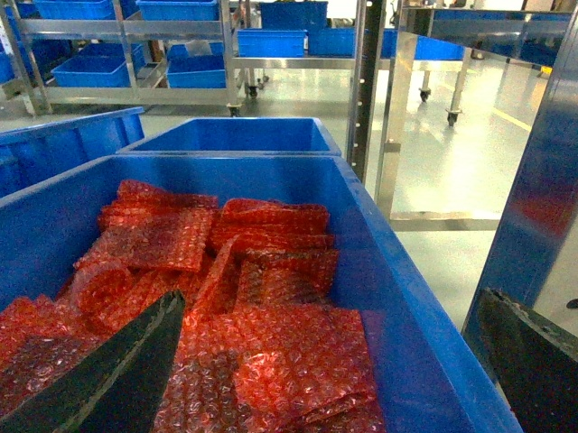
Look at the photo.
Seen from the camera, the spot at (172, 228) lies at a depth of 0.43 meters.
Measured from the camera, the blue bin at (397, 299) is 0.20 meters away.
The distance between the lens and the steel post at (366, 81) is 0.76 meters.
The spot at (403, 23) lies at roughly 0.69 meters from the camera.
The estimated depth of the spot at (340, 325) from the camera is 0.27 meters.
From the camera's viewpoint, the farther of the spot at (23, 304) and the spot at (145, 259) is the spot at (145, 259).
